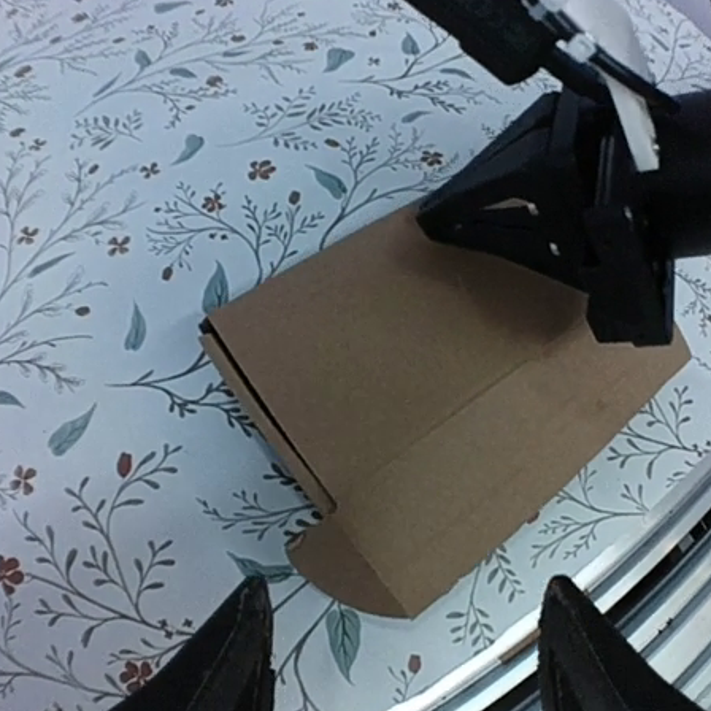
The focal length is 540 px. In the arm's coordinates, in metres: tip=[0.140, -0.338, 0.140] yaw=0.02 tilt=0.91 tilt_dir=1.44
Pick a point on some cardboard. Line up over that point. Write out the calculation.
Cardboard: pixel (430, 383)
Going straight down, the gripper lands at: (356, 592)
Gap right in the image: about 0.024 m
Gap up in the image: about 0.077 m
Image right, in the arm's axes = (cos(yaw), sin(yaw)) = (cos(0.02), sin(0.02)) = (1.000, 0.020)
Image up, in the arm's axes = (-sin(yaw), cos(yaw)) = (-0.020, 1.000)
Move = gap right * image right + gap up * image up = 0.024 * (1.000, 0.020) + 0.077 * (-0.020, 1.000) = (0.022, 0.077) m
New position = tip + move = (0.140, -0.338) + (0.022, 0.077) = (0.162, -0.261) m
Distance to move = sqrt(0.022^2 + 0.077^2) = 0.080 m
Lined up before the move (within 0.02 m)? 0.080 >= 0.02, so no
